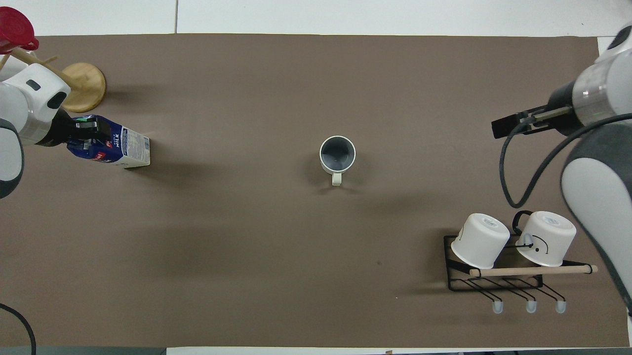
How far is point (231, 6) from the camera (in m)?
0.92
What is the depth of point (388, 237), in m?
0.84
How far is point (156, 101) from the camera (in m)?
0.88
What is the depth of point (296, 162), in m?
0.86
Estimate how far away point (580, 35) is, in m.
0.90
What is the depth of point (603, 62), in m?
0.36
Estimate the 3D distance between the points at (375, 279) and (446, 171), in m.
0.33
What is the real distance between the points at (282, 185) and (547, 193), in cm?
66.6
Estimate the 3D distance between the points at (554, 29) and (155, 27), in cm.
106.9
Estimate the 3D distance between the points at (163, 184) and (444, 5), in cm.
87.8
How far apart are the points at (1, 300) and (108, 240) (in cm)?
28.0
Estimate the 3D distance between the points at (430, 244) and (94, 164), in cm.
86.7
